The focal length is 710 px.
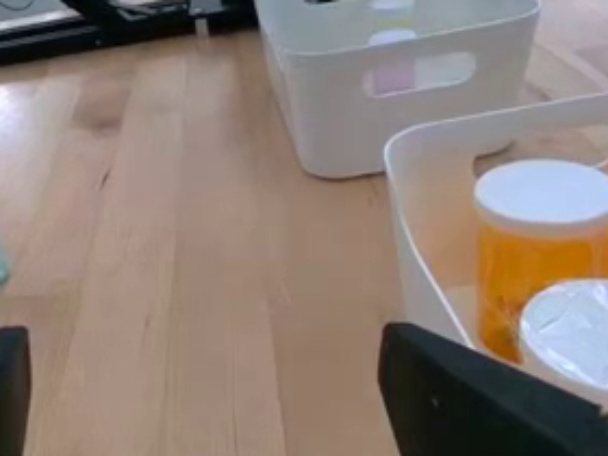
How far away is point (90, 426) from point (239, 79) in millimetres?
372

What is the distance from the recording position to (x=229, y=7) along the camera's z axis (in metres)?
0.684

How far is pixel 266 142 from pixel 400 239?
22.3cm

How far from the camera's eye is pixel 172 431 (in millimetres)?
275

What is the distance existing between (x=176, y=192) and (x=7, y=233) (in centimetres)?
10.9

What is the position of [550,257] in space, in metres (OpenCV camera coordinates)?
(0.080, 0.010, 0.258)

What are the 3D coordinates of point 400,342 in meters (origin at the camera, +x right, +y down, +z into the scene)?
(0.013, 0.016, 0.105)

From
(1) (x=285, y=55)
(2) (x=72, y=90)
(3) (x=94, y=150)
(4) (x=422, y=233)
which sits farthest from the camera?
(2) (x=72, y=90)

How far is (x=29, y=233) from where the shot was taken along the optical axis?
0.410 metres

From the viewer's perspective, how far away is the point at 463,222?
0.305 m

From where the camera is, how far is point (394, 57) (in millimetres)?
374

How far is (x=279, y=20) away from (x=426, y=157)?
0.277 meters

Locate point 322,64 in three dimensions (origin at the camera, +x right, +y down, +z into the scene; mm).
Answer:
(8, -84, 374)

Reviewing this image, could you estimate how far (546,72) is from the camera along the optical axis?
1.736 ft

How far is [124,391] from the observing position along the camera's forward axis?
0.294 metres

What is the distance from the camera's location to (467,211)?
30.4 cm

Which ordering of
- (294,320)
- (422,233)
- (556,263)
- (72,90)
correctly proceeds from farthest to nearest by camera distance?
(72,90), (294,320), (422,233), (556,263)

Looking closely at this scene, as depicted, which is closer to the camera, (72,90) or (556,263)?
(556,263)

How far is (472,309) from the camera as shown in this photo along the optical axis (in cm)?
31.1

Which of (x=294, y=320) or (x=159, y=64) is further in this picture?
(x=159, y=64)

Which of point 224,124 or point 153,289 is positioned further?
point 224,124

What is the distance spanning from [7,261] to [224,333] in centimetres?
14.1

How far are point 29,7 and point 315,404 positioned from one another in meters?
0.720
